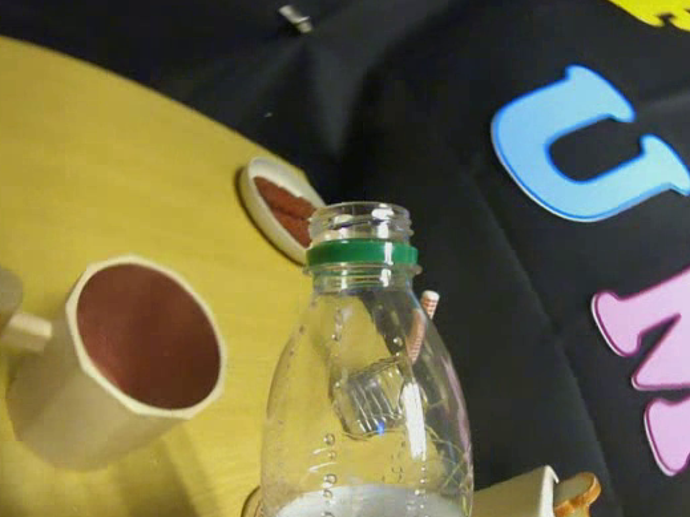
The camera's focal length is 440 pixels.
The distance between the lens and pixel x=326, y=398 is 9.8 cm.
The vector from pixel x=178, y=375 to pixel x=685, y=455 has a length of 68.9 cm.
The estimated depth of pixel x=178, y=375 from the camera is 17.9 cm.
The camera's distance to pixel x=305, y=233 is greater than its distance to pixel x=53, y=177 by 28.7 cm.
